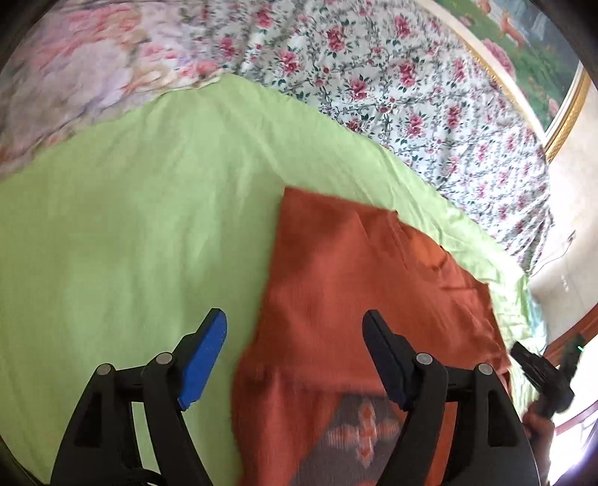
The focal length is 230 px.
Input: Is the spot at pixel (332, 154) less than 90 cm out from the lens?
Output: yes
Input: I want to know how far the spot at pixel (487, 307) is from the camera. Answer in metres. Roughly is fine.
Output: The spot at pixel (487, 307) is at a depth of 0.35 m.
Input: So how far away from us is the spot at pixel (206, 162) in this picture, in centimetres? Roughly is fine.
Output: The depth of the spot at pixel (206, 162) is 24 cm.
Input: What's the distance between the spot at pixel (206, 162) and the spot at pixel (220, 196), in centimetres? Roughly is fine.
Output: Going straight from the spot at pixel (206, 162) to the spot at pixel (220, 196) covers 6 cm.
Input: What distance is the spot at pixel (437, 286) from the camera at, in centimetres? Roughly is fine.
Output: Measured from the camera, the spot at pixel (437, 286) is 31 cm away.
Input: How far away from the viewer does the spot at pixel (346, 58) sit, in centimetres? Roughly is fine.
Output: The camera sees the spot at pixel (346, 58) at a depth of 31 cm.
